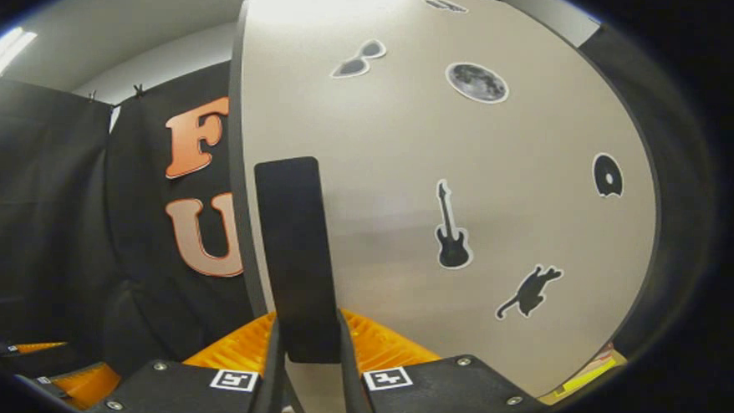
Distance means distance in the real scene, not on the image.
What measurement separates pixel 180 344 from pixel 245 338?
103.5 cm

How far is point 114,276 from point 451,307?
101.6 cm

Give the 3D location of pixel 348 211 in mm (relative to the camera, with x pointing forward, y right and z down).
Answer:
(161, -11, 4)

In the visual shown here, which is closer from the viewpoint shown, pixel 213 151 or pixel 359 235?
pixel 359 235

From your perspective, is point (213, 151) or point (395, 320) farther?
point (213, 151)

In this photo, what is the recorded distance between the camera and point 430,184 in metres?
0.17

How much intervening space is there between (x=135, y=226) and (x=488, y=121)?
1.03m

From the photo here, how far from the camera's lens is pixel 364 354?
0.09 metres

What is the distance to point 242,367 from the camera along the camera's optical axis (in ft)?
0.24

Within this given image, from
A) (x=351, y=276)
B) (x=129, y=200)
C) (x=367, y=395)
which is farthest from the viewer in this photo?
(x=129, y=200)

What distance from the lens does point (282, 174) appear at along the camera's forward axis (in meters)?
0.12

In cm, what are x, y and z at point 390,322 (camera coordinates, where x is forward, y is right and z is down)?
(15.7, 1.9, 8.3)

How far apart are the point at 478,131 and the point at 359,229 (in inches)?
4.49

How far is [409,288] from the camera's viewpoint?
160 millimetres

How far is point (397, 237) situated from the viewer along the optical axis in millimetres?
162

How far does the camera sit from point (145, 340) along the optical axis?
1.930 feet

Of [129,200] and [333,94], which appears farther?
[129,200]

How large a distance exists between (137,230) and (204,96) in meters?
0.59

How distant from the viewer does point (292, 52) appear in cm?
17.2

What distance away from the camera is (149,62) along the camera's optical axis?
0.90 metres

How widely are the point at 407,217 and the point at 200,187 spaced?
75.5 cm

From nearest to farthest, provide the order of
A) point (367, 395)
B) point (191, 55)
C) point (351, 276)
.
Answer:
point (367, 395), point (351, 276), point (191, 55)

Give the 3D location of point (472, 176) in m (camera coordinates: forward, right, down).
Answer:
(0.169, 0.072, -0.022)
